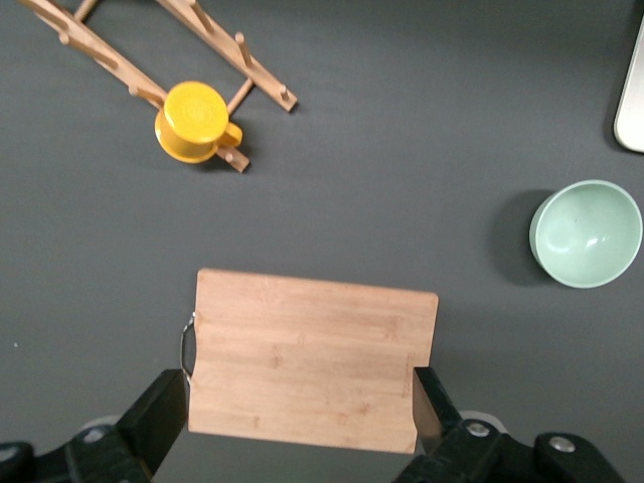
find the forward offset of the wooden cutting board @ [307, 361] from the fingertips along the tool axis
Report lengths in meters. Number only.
0.369
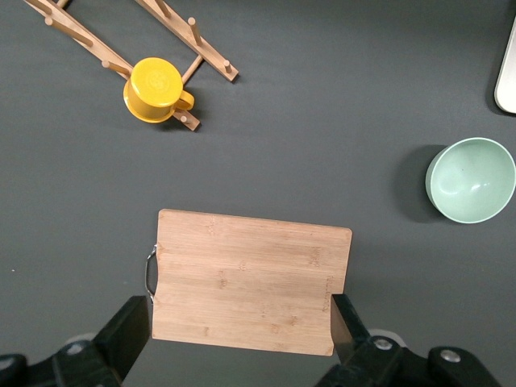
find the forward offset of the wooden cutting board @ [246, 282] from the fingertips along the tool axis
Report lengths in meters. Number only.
0.370
